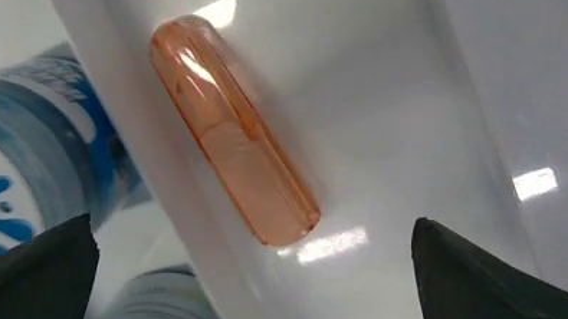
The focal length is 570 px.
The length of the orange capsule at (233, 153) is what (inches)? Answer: I'd put the orange capsule at (233, 153) at 3.5 in.
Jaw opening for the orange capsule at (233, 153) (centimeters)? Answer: 2.3 cm wide.
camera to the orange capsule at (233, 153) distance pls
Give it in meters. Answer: Around 0.193 m.
